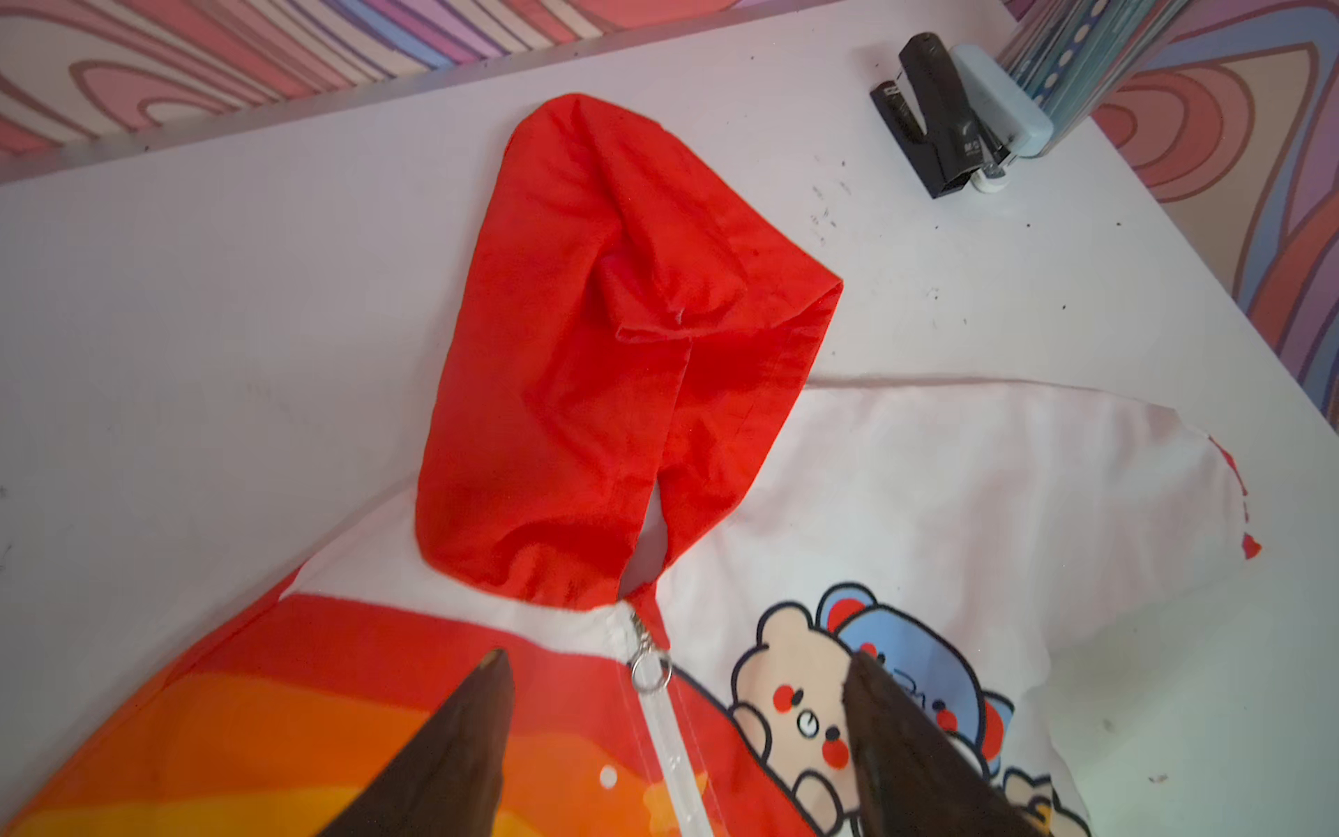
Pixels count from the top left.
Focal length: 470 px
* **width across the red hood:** 18.0 cm.
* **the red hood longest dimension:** 26.4 cm.
